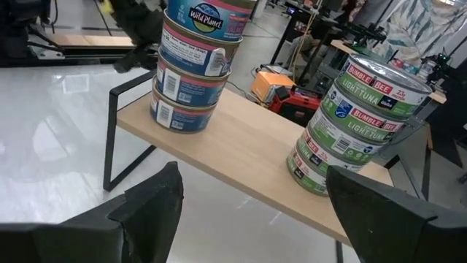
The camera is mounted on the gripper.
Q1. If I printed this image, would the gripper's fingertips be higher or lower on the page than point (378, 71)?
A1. Lower

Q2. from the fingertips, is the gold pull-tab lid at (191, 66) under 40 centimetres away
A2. Yes

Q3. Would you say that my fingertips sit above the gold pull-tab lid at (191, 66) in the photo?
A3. No

